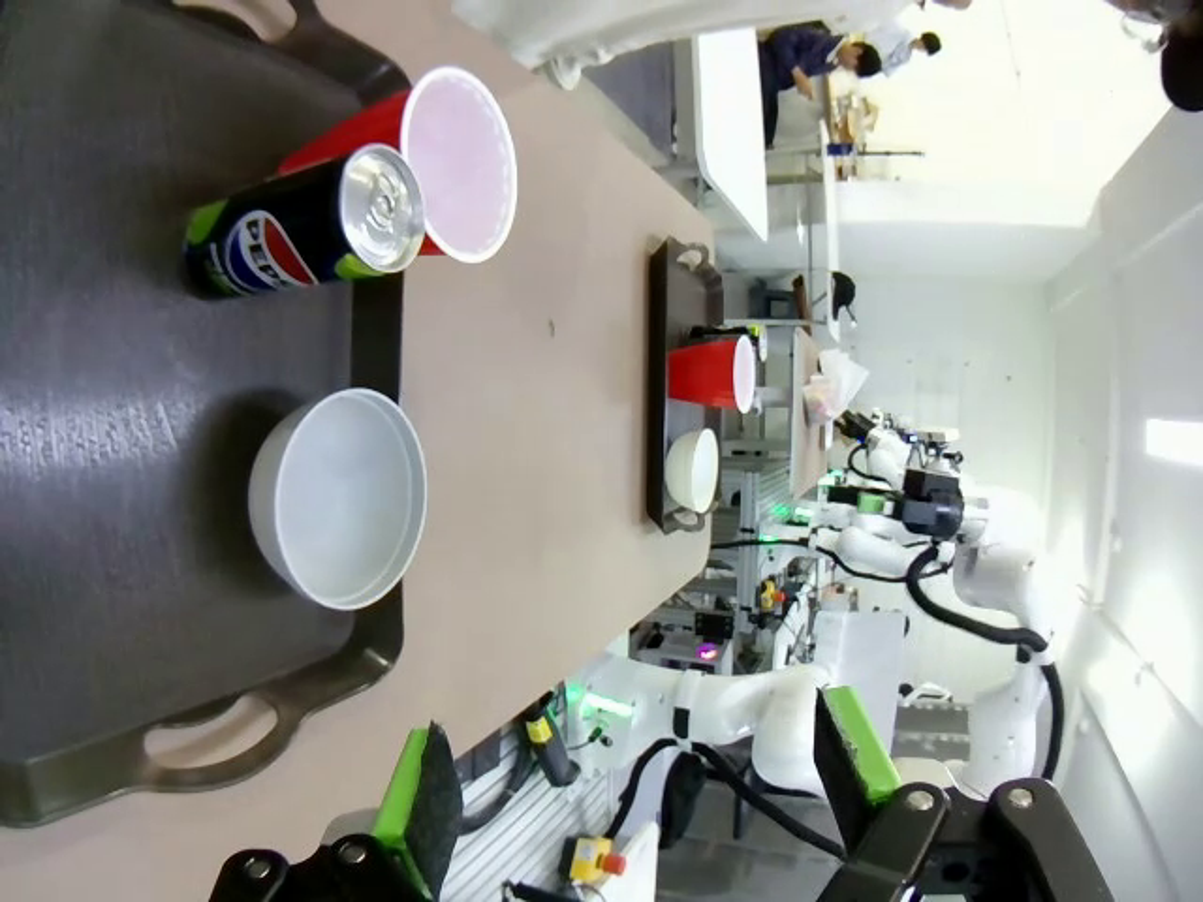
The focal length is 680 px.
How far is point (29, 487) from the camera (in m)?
0.209
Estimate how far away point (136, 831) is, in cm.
24.6
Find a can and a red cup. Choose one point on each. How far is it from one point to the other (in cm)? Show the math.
Can: at (341, 220), depth: about 22.5 cm
Red cup: at (711, 374), depth: about 83.0 cm
Difference across the image: about 23.2 cm
Depth difference = 83.0 - 22.5 = 60.5 cm
Total distance = sqrt(difference across the image^2 + depth difference^2) = sqrt(23.2^2 + 60.5^2) = 64.8 cm
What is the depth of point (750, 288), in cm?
494.7
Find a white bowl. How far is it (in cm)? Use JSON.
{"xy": [341, 468], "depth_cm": 36.5}
